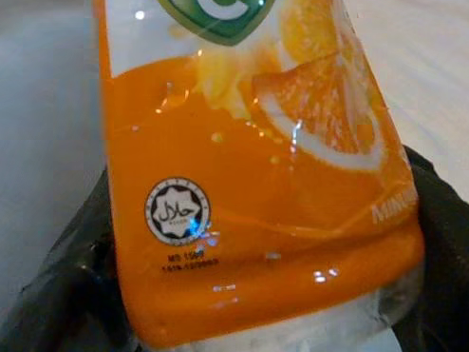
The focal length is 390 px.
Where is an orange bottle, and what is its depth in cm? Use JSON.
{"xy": [245, 115], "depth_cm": 5.9}
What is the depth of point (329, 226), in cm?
5.8
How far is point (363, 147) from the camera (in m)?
0.06
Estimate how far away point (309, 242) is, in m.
0.06
